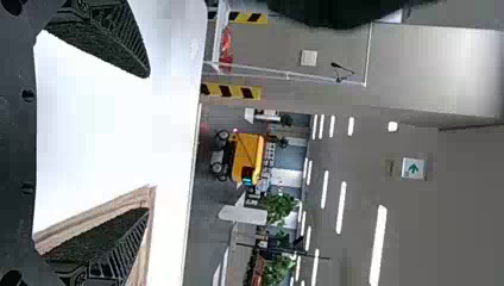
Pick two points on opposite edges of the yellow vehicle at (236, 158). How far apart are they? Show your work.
True size ≈ 73.1 cm
Edge pixels: (234, 181), (240, 133)
Size in pixels = √((240 − 234)² + (181 − 133)²) = 48 px
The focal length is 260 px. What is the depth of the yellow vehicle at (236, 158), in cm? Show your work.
Depth = focal length × true size ÷ size in pixels = 260 × 73.1 ÷ 48 = 396.0 cm
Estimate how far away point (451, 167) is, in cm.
249.4
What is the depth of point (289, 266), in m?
11.789
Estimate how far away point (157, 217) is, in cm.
48.6
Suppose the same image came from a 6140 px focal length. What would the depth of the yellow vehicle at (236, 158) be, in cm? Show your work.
Depth = focal length × true size ÷ size in pixels = 6140 × 73.1 ÷ 48 = 9350.7 cm
